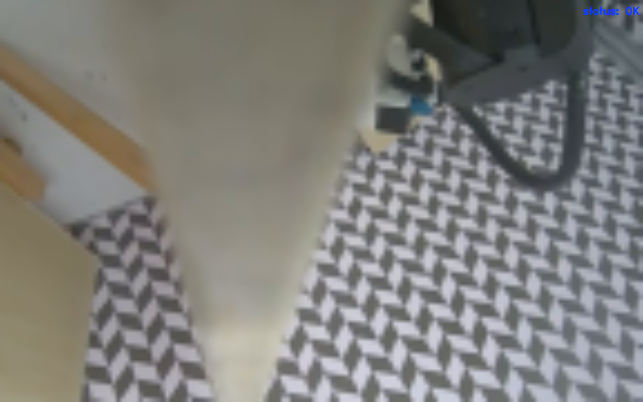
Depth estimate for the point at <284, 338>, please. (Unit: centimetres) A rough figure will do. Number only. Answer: 56
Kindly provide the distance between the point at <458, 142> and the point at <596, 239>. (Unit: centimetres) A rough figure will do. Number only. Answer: 23
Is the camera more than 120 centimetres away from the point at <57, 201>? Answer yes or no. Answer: No.
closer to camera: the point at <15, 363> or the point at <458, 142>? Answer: point at <15, 363>
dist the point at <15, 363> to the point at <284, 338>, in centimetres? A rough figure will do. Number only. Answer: 29
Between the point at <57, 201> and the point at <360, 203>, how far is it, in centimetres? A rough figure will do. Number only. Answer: 40
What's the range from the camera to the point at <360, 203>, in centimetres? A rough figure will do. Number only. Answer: 69
